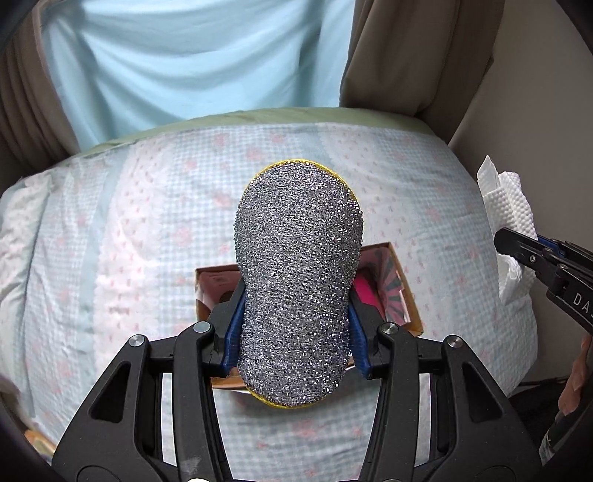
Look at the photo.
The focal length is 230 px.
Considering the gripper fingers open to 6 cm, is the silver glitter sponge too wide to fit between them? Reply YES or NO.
NO

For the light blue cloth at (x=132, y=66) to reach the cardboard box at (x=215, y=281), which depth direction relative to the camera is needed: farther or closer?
Closer

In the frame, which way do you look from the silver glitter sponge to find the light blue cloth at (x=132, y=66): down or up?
Up

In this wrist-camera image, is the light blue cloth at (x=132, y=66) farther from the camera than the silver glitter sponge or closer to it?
Farther

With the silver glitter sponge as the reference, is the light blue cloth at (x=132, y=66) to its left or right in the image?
Left

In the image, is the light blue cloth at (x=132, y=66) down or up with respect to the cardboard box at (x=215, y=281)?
Up

